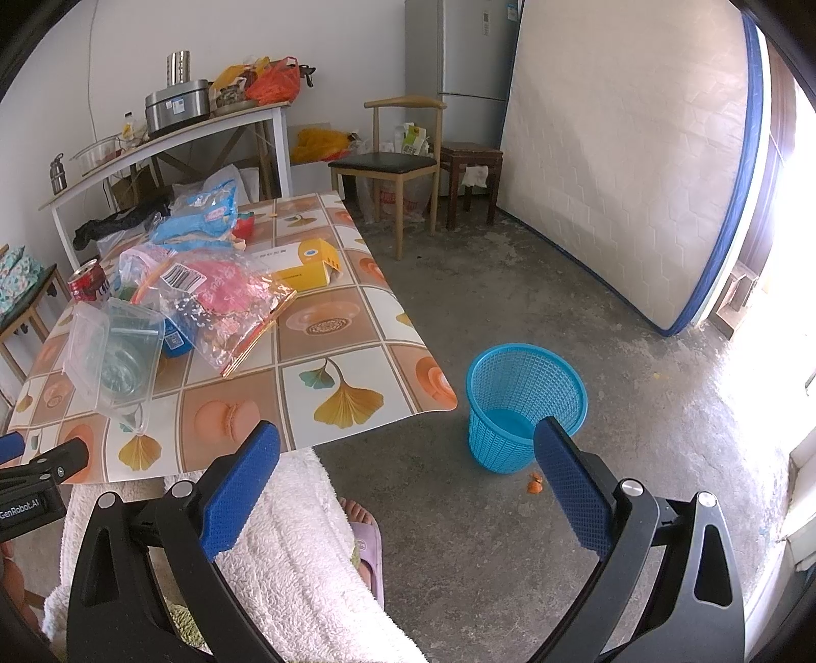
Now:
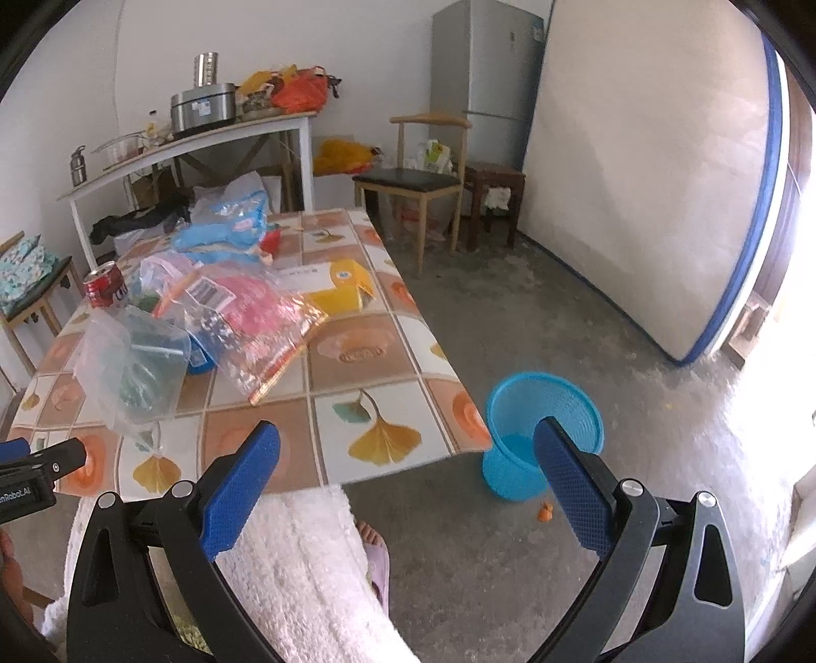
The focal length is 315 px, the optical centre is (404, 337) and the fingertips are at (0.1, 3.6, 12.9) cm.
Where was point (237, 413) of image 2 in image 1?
[211, 388]
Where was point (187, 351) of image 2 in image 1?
[162, 330]
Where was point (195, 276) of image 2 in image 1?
[169, 263]
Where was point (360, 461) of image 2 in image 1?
[324, 424]
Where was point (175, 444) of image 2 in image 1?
[155, 422]
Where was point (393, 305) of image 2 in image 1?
[361, 278]
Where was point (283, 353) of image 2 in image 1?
[252, 329]
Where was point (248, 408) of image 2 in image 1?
[221, 382]
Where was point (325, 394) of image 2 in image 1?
[292, 364]
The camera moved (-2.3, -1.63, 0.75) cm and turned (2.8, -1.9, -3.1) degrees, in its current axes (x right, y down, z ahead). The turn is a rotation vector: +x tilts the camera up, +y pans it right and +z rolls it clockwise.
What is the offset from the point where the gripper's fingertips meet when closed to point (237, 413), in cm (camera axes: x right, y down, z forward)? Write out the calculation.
Match in image 1: (211, 388)
Lens distortion: too large to triangulate
Estimated depth ≈ 22.7 cm
Right of the camera ≈ -13.7 cm
Down from the camera ≈ 6.3 cm
From the fingertips = (right, down, depth) - fingertips = (-13.7, 6.3, 22.7) - (0.1, 3.6, 12.9) = (-13.8, 2.7, 9.8) cm
Between the fingers? no
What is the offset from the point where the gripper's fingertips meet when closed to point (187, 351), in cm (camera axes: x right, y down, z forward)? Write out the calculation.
Match in image 1: (162, 330)
Lens distortion: too large to triangulate
Estimated depth ≈ 19.6 cm
Right of the camera ≈ -16.3 cm
Down from the camera ≈ 1.0 cm
From the fingertips = (right, down, depth) - fingertips = (-16.3, 1.0, 19.6) - (0.1, 3.6, 12.9) = (-16.4, -2.6, 6.7) cm
Between the fingers? no
